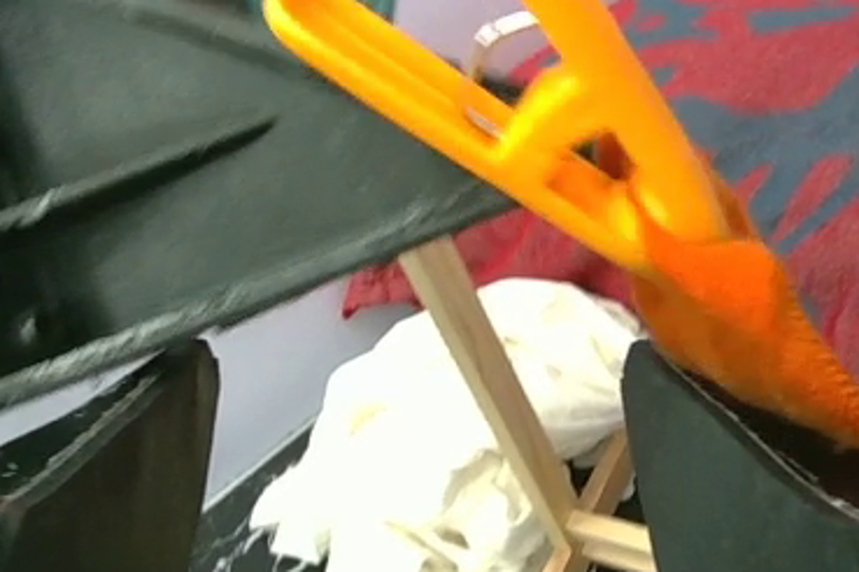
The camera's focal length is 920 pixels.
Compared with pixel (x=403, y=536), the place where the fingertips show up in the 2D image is higher.
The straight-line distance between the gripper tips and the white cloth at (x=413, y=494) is 40.4 cm.
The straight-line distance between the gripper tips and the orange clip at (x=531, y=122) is 5.5 cm.
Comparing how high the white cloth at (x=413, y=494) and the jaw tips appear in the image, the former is lower.
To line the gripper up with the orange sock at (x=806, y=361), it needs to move 4.7 cm to the right.
